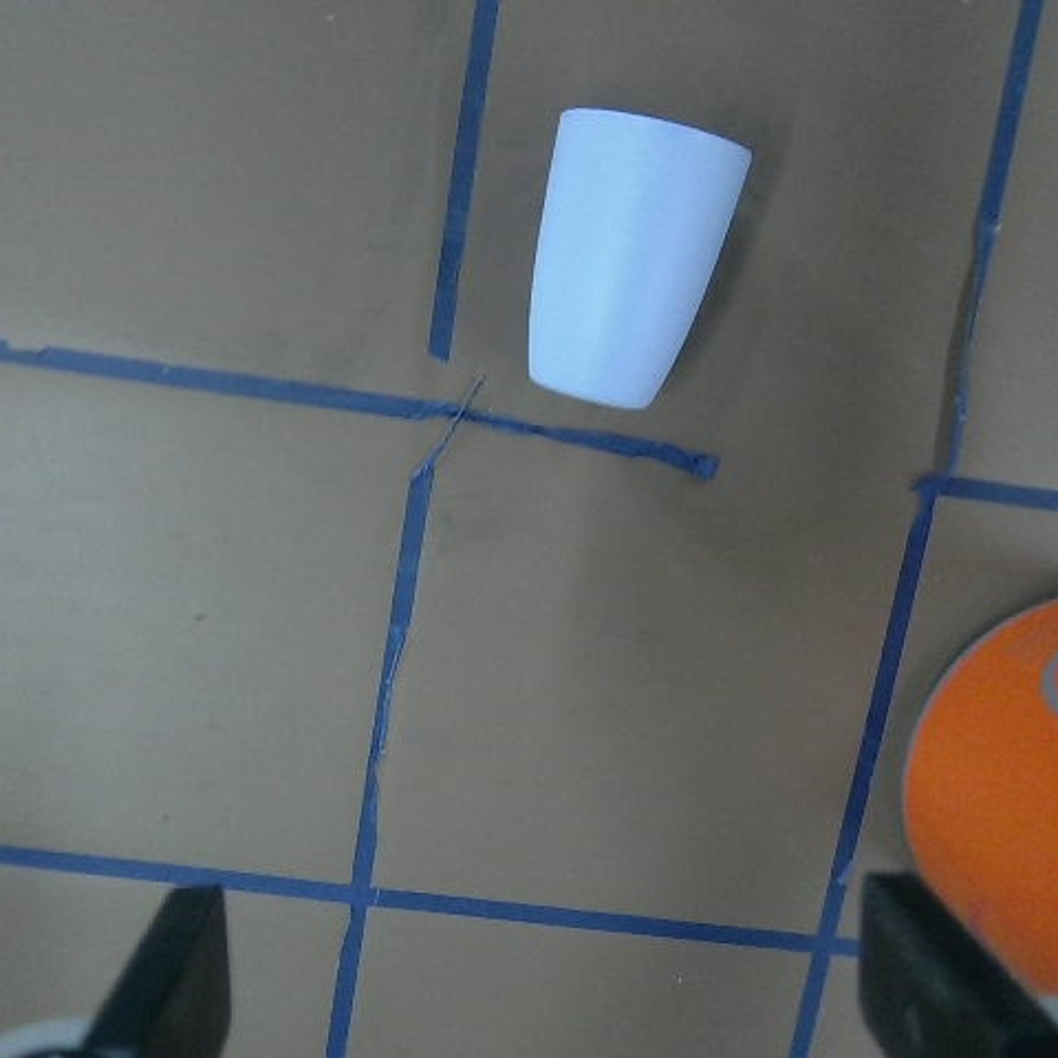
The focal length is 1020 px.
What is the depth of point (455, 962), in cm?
51.2
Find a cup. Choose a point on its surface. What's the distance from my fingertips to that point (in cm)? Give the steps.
Where the fingertips would meet: at (537, 901), depth ≈ 16.0 cm
Cup: at (644, 188), depth ≈ 38.6 cm
Ahead = object depth − fingertip depth = 38.6 − 16.0 = 22.6 cm
Right of the fingertips ≈ 5.8 cm
Down from the fingertips ≈ -18.8 cm
Distance = √(ahead² + right² + down²) = √(22.6² + 5.8² + (-18.8)²) = 30.0 cm
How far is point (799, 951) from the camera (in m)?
0.52
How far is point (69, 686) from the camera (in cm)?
48.1
